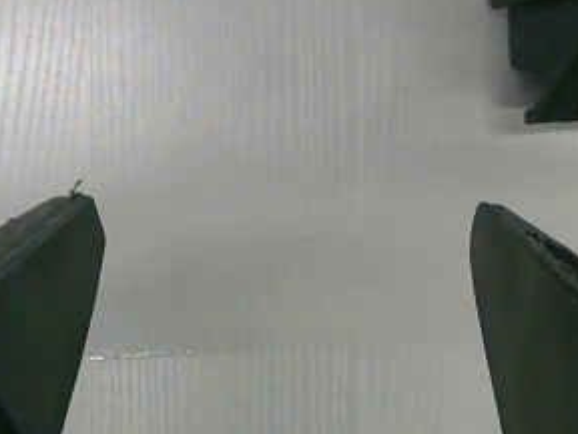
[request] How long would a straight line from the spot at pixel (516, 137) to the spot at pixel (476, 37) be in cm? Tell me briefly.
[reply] Roughly 4.6 centimetres in a straight line.
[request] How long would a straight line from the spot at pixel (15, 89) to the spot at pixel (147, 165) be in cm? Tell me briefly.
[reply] Roughly 5.3 centimetres in a straight line.
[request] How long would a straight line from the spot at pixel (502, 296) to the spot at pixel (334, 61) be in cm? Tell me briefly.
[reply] Roughly 19.8 centimetres in a straight line.
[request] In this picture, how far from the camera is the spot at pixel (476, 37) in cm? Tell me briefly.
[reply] It's roughly 32.4 centimetres from the lens.
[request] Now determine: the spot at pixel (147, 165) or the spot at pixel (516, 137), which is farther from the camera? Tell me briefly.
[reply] The spot at pixel (516, 137) is farther.
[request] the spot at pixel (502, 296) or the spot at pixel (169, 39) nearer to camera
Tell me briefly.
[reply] The spot at pixel (502, 296), it seems.
